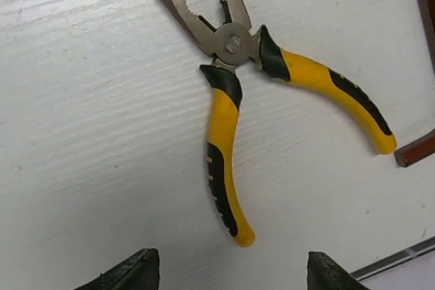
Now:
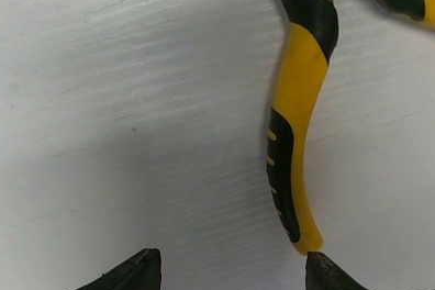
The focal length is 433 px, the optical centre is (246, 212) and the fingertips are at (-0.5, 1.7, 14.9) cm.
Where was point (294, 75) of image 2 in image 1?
[218, 120]
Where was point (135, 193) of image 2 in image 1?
[117, 215]
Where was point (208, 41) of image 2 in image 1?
[162, 104]
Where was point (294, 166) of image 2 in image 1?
[227, 178]
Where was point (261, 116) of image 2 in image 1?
[201, 151]
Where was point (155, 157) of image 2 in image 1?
[131, 186]
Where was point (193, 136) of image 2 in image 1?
[157, 168]
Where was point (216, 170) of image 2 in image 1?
[174, 191]
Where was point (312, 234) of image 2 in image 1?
[246, 229]
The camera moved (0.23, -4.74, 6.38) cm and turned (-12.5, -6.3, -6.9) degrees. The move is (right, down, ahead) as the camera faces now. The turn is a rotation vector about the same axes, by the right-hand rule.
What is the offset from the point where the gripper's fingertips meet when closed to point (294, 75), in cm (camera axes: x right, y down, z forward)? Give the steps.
Same point in image 1: (218, 120)
Lens distortion: small
With the camera's turn undone = (218, 120) rotated by (12.5, 6.3, 6.9) degrees = (284, 15)
Shift in y = 15 − 75 = -60 px
Pixels from centre = 15 − 212 = -197 px
Depth = (focal length × move down − pixels from centre × move ahead) ÷ shift = (433 × (-4.74) − (-197) × 6.38) ÷ (-60) = (-2052.42 − (-1256.86)) ÷ (-60) = -795.56 ÷ (-60) = 13.3 cm
Right of the camera = (x − centre x) × depth ÷ focal length = (294 − 246) × 13.3 ÷ 433 = 1.5 cm
Down from the camera = (y − centre y) × depth ÷ focal length = (75 − 212) × 13.3 ÷ 433 = -4.2 cm
Offset = (right, down, depth) − fingertips = (1.5, -4.2, 13.3) − (-0.5, 1.7, 14.9) = (2.0, -5.9, -1.6) cm
Would closing now pinch that exact spot? no
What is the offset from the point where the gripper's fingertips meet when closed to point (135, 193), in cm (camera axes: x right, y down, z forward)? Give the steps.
Same point in image 1: (117, 215)
Lens distortion: small
With the camera's turn undone = (117, 215) rotated by (12.5, 6.3, 6.9) degrees = (171, 108)
Shift in y = 108 − 193 = -85 px
Pixels from centre = 108 − 212 = -104 px
Depth = (focal length × move down − pixels from centre × move ahead) ÷ shift = (433 × (-4.74) − (-104) × 6.38) ÷ (-85) = (-2052.42 − (-663.52)) ÷ (-85) = -1388.9 ÷ (-85) = 16.3 cm
Right of the camera = (x − centre x) × depth ÷ focal length = (135 − 246) × 16.3 ÷ 433 = -4.2 cm
Down from the camera = (y − centre y) × depth ÷ focal length = (193 − 212) × 16.3 ÷ 433 = -0.7 cm
Offset = (right, down, depth) − fingertips = (-4.2, -0.7, 16.3) − (-0.5, 1.7, 14.9) = (-3.7, -2.4, 1.4) cm
Would closing now pinch that exact spot? no
